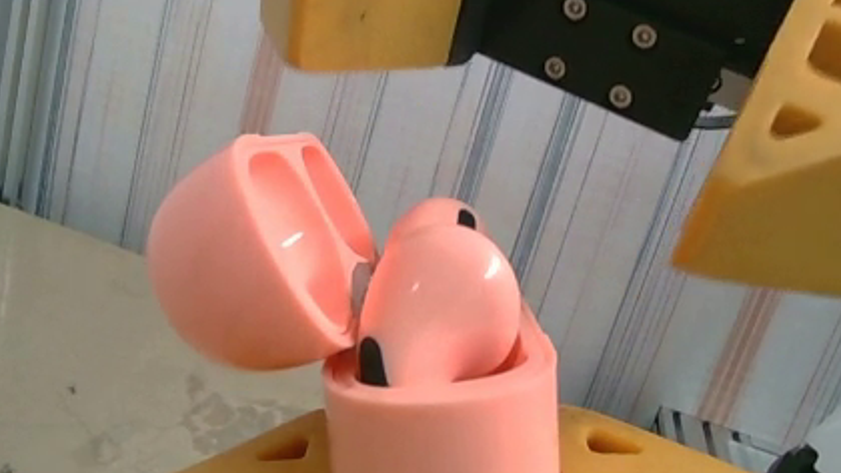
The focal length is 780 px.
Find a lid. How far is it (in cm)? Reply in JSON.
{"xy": [259, 245], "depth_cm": 6.7}
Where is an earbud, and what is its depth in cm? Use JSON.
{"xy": [441, 301], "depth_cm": 6.9}
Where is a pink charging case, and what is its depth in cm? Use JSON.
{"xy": [445, 467], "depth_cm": 6.1}
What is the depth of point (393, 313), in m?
0.07
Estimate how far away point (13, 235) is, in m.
0.74
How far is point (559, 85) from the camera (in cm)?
17.5
